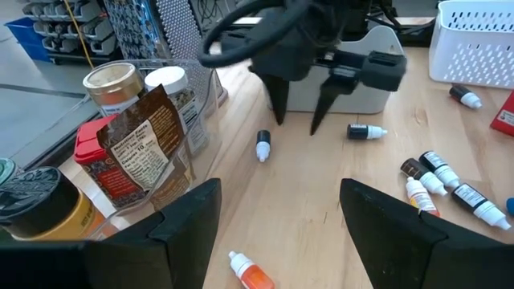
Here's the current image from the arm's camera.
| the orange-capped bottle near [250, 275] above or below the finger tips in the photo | below |
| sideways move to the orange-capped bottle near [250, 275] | 2 cm left |
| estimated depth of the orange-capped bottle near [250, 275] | 21 cm |
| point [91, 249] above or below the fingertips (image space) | below |
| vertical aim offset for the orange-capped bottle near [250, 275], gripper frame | 12 cm down |
